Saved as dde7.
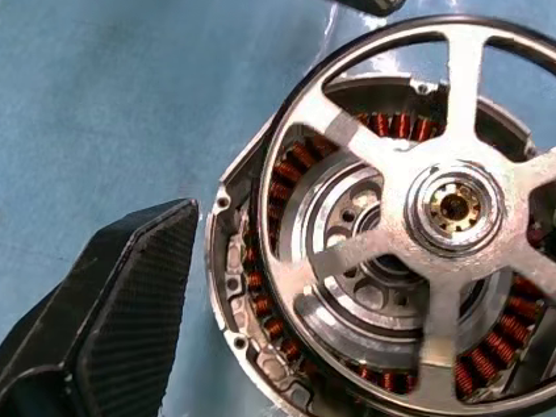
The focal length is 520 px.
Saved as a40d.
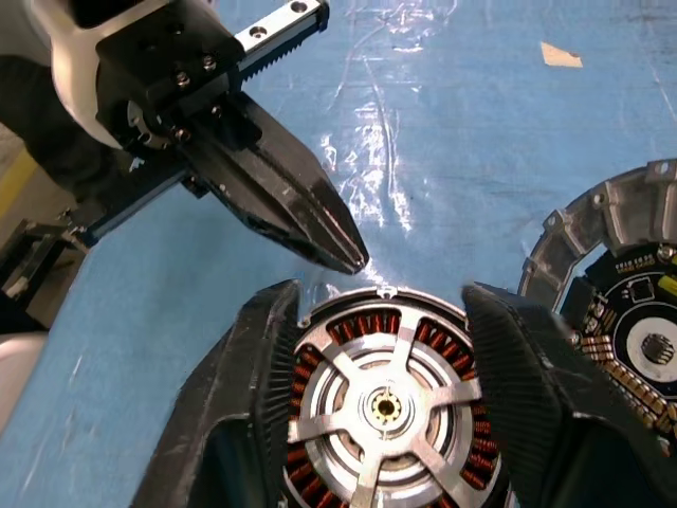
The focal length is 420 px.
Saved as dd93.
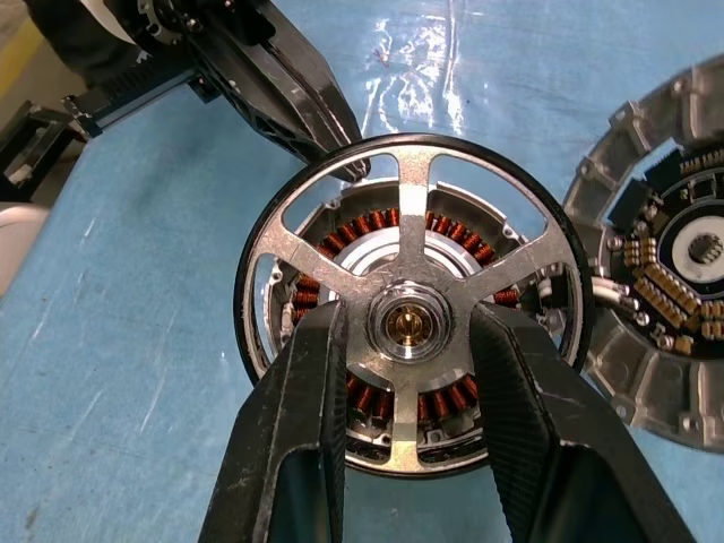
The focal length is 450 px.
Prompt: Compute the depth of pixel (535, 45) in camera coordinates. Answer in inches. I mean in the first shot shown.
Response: 4.0 in

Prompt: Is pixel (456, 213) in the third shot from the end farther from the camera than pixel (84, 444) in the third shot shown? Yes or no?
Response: no

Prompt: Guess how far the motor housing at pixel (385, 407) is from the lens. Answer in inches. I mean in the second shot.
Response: 5.7 in

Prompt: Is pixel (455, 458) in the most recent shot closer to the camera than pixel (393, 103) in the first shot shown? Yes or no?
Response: yes

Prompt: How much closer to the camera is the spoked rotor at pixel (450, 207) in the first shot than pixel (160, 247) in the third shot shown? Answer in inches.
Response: 3.5 in

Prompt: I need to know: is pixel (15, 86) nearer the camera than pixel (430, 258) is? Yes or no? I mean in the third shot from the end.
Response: no

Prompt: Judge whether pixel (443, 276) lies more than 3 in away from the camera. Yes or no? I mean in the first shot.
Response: yes

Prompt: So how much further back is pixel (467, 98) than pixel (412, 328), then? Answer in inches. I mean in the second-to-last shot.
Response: 4.4 in

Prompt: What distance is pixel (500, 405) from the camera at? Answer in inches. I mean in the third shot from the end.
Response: 4.2 in

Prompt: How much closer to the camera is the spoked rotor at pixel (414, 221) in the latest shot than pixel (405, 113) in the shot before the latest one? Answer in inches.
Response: 6.9 in

